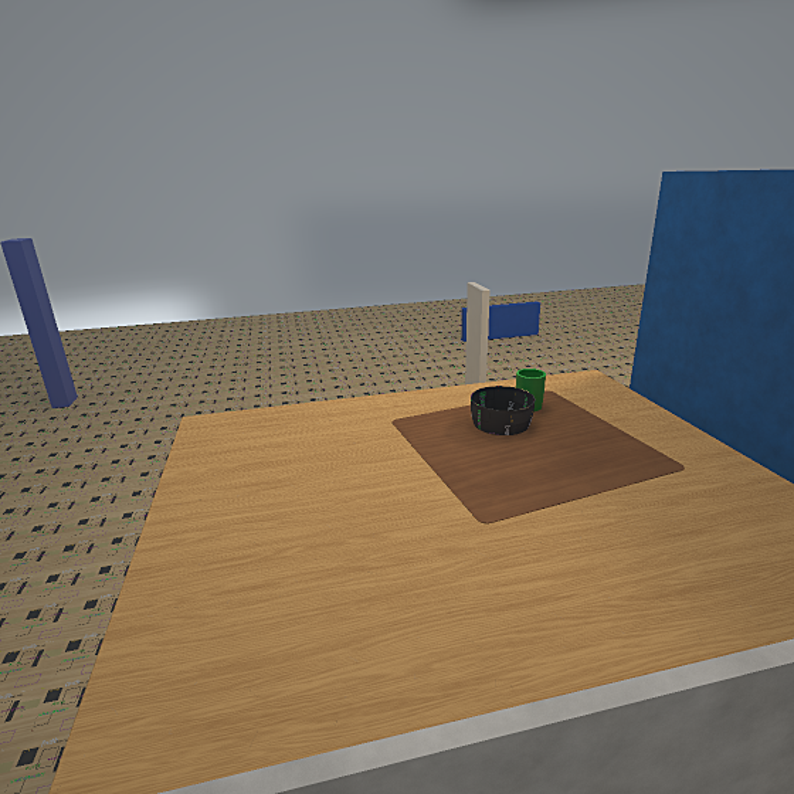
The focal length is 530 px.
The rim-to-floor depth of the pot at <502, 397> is 5.9 cm.
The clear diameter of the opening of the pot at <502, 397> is 13.5 cm.
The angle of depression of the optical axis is 23°.
